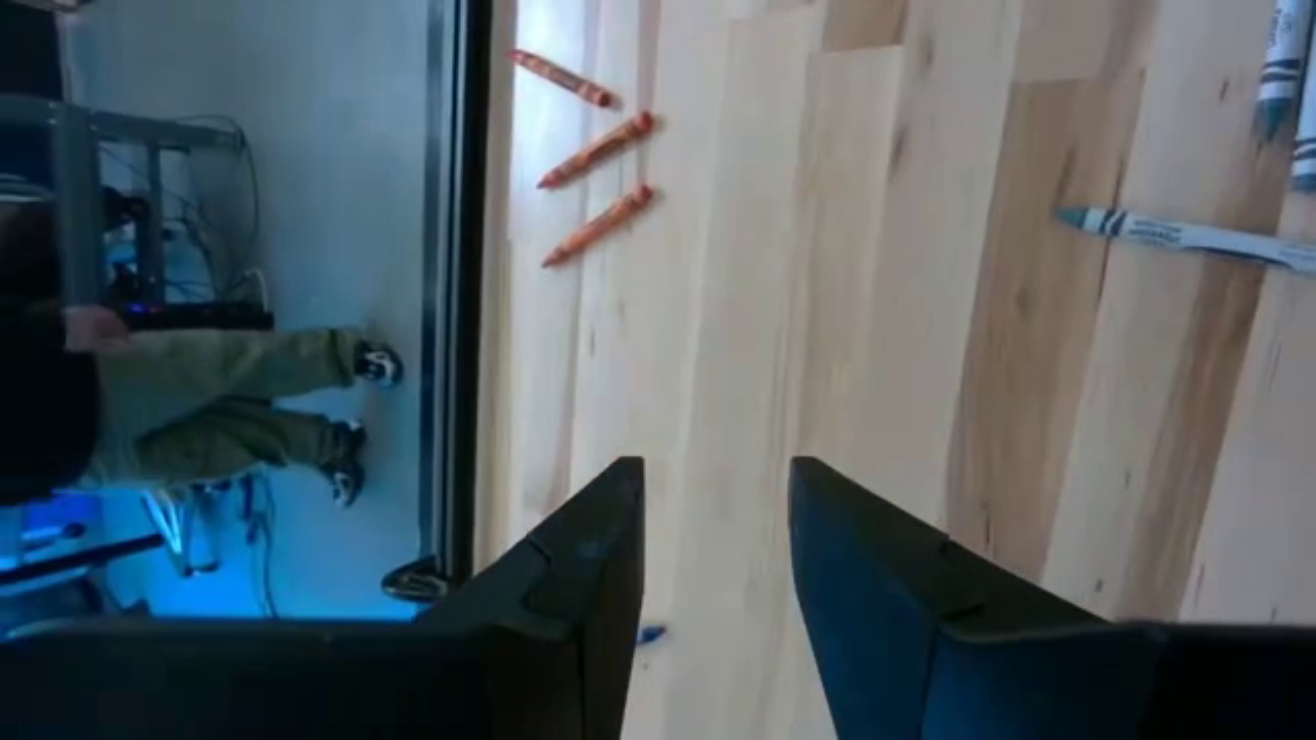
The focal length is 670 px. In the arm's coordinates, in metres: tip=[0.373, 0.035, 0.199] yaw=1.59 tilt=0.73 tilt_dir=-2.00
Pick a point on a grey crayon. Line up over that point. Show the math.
Grey crayon: at (1286, 70)
Going straight down, the gripper lands at: (1008, 399)
Error right in the image ≈ 0.078 m
Error up in the image ≈ 0.109 m
Image right, in the arm's axes = (cos(yaw), sin(yaw)) = (cos(1.59), sin(1.59)) = (-0.019, 1.000)
Image up, in the arm's axes = (-sin(yaw), cos(yaw)) = (-1.000, -0.019)
Move = error right · image right + error up · image up = 0.078 · (-0.019, 1.000) + 0.109 · (-1.000, -0.019) = (-0.110, 0.076) m
Target = tip + move = (0.373, 0.035) + (-0.110, 0.076) = (0.263, 0.111) m
Length of the move = √((-0.110)² + 0.076²) = 0.134 m
Lined up to begin with (within 0.02 m)? 0.134 ≥ 0.02, so no
